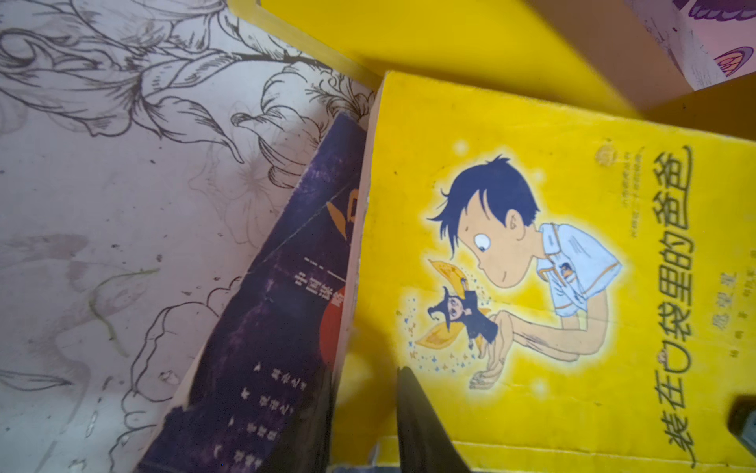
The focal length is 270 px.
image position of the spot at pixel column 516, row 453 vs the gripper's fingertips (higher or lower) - Lower.
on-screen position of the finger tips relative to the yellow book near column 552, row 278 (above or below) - Below.
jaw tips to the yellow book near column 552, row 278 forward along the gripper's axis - 3 cm.
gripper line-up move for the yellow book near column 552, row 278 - Right by 9 cm, up by 2 cm.
